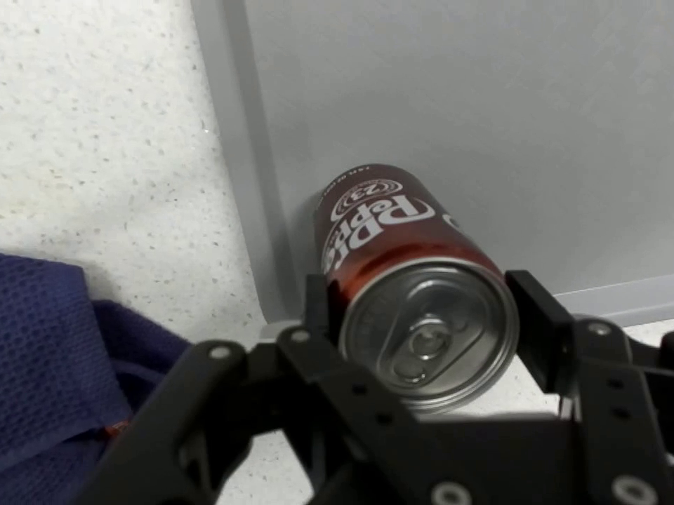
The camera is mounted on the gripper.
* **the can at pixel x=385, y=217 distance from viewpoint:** 17.1 centimetres
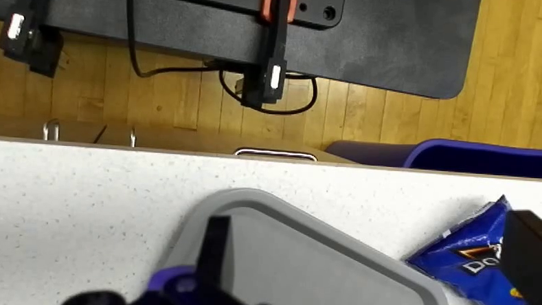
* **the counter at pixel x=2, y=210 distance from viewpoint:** 41.5 centimetres
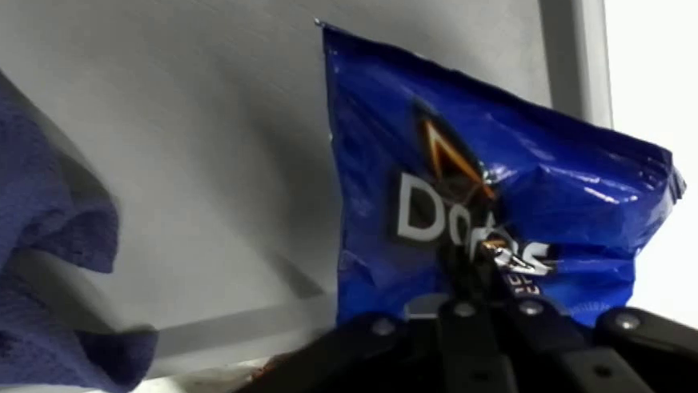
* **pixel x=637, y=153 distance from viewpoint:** 15.3 centimetres
